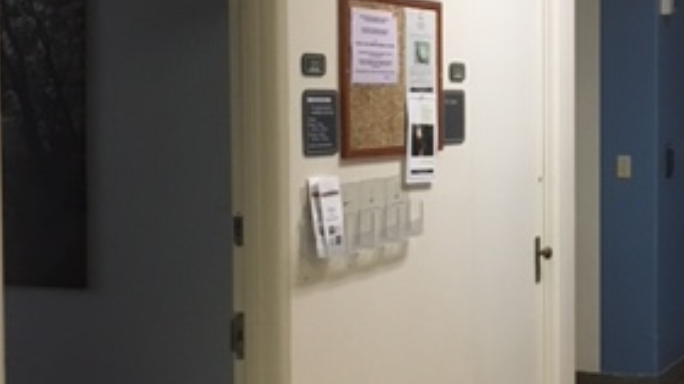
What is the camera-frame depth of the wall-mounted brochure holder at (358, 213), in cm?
372.3
